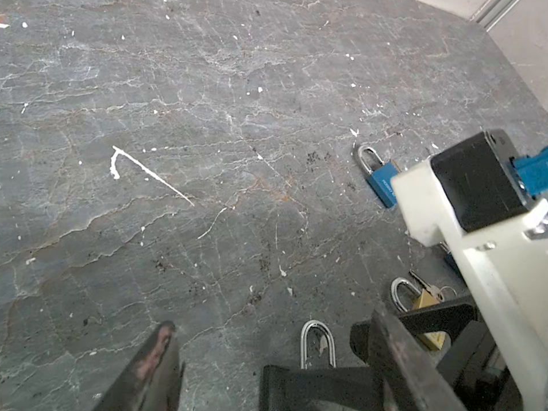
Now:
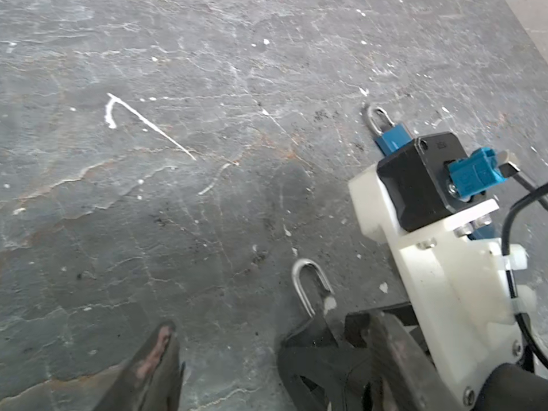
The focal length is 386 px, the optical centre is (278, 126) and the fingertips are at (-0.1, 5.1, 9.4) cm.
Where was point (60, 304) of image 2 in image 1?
[67, 349]
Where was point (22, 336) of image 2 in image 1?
[32, 381]
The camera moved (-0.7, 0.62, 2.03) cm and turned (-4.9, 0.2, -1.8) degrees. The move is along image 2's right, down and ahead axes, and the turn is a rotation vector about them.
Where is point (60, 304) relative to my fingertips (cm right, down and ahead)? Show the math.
In image 1: (67, 349)
Lens distortion: small
Corrected for the turn = (67, 349) rotated by (4.9, -0.2, 1.8) degrees = (68, 301)
Parallax in x = 68 - 60 = 8 px, too small to triangulate
Depth by eye: about 18.7 cm
Right of the camera: about -10.6 cm
Down from the camera: about 8.1 cm
Offset = (right, down, depth) - fingertips = (-10.6, 8.1, 18.7) - (-0.1, 5.1, 9.4) = (-10.5, 3.0, 9.3) cm
Would closing now pinch that exact spot? no
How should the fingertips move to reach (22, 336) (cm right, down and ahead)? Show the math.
In image 1: (32, 381)
Lens distortion: small
Corrected for the turn = (32, 381) rotated by (4.9, -0.2, 1.8) degrees = (35, 329)
Parallax in x = 35 - 22 = 13 px
Pixels from centre = 35 - 278 = -243 px
Depth = (focal length * move right - pixels from centre * move ahead) / parallax = (386 * (-0.7) - (-243) * 2.03) / 13 = (-270.2 - (-493.29)) / 13 = 223.09 / 13 = 17.2 cm
Right of the camera: about -11.4 cm
Down from the camera: about 8.8 cm
Offset = (right, down, depth) - fingertips = (-11.4, 8.8, 17.2) - (-0.1, 5.1, 9.4) = (-11.3, 3.7, 7.8) cm
Would closing now pinch that exact spot? no
